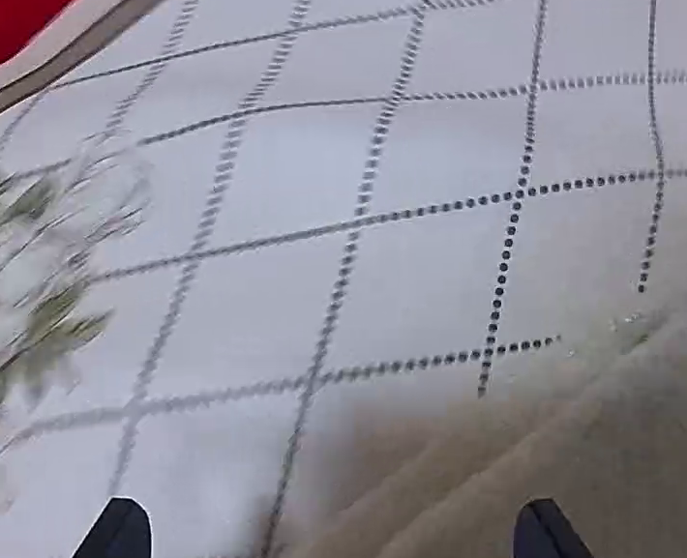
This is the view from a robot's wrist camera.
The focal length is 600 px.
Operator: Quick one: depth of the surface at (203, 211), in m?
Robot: 0.209
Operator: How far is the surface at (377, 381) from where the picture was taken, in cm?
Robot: 18.6
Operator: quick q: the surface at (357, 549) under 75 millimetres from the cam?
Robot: No
